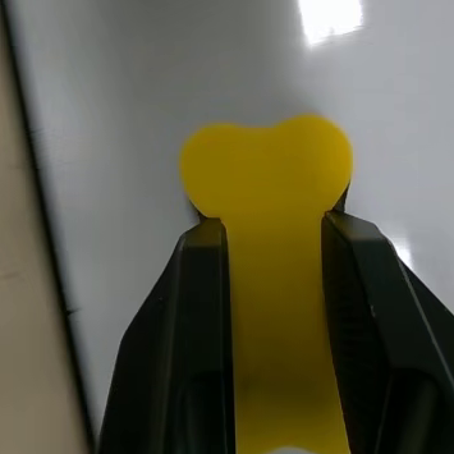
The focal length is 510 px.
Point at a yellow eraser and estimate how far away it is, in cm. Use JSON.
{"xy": [269, 182], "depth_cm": 9.4}
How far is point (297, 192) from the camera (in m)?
0.09
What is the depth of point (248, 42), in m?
0.13
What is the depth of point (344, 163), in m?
0.10
